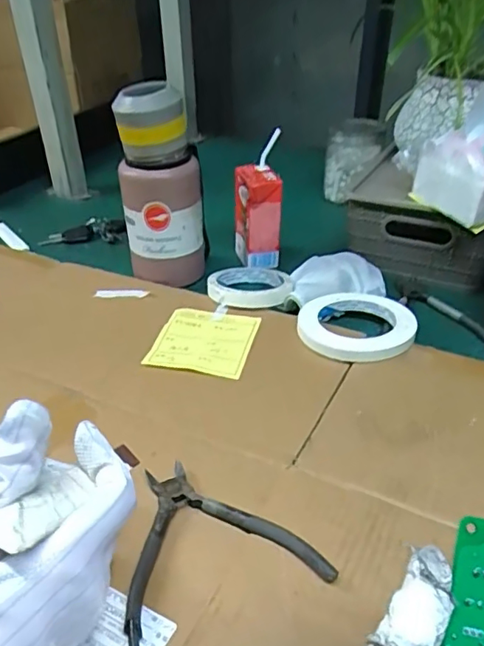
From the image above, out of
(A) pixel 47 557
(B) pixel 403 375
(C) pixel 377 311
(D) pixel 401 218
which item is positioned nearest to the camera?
(A) pixel 47 557

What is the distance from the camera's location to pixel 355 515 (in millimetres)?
377

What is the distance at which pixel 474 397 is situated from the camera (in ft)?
1.58

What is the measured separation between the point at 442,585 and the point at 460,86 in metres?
0.62

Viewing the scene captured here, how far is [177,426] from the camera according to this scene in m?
0.45

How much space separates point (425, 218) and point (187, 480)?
0.41 metres

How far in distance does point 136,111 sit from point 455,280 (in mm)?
394

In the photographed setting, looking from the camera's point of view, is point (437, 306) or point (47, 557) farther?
point (437, 306)

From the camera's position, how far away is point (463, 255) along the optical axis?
63.8 centimetres

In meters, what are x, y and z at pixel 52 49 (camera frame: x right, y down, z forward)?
(-0.245, -0.341, 0.760)

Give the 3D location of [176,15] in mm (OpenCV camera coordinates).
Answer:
(-133, -592, 1193)

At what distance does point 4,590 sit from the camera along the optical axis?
0.646 ft

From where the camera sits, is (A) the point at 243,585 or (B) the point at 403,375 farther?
(B) the point at 403,375

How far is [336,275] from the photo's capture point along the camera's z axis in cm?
63.6

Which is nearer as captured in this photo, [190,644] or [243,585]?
[190,644]

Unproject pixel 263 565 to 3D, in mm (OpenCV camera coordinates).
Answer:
(14, 159, 338)

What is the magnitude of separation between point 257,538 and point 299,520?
0.03m

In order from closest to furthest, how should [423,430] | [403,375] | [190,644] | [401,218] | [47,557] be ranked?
1. [47,557]
2. [190,644]
3. [423,430]
4. [403,375]
5. [401,218]

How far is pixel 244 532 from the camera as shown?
36.2 centimetres

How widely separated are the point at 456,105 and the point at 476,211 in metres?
0.17

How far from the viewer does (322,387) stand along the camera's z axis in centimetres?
49.0

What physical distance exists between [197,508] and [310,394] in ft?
0.52

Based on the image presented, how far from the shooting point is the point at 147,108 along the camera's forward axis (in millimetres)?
581
